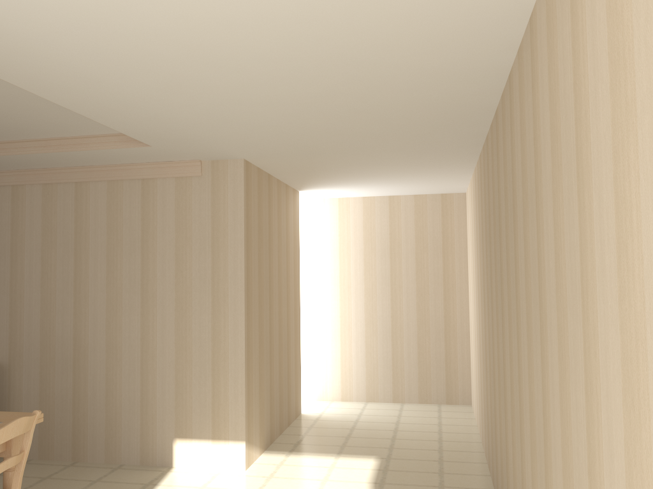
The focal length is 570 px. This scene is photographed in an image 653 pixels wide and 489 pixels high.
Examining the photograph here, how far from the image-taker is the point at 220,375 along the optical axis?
4.55 m

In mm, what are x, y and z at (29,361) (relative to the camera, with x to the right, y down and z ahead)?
(-2562, 1010, 4882)

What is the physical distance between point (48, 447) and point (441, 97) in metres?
4.28

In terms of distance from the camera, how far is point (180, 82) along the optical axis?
9.13ft

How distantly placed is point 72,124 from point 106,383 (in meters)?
2.17

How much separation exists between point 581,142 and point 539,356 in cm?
97

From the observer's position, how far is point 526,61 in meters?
2.23

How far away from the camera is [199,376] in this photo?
4.58 metres

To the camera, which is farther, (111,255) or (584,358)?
(111,255)

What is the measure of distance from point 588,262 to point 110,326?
4217 millimetres

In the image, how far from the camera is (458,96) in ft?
10.0

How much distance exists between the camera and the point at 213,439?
453 centimetres

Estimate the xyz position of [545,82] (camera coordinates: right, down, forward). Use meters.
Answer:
(0.72, -0.53, 1.86)

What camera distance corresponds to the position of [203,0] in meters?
1.96

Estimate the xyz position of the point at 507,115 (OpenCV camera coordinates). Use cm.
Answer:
(90, -64, 281)

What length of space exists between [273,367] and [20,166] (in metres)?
2.82

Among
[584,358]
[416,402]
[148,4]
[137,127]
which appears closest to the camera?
[584,358]

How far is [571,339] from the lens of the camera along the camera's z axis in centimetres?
159

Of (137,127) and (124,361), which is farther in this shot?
(124,361)

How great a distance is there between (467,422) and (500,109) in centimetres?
380

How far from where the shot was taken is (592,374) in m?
1.38

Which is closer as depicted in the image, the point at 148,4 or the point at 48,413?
the point at 148,4

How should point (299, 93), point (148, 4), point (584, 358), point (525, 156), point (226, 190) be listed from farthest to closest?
point (226, 190) → point (299, 93) → point (525, 156) → point (148, 4) → point (584, 358)
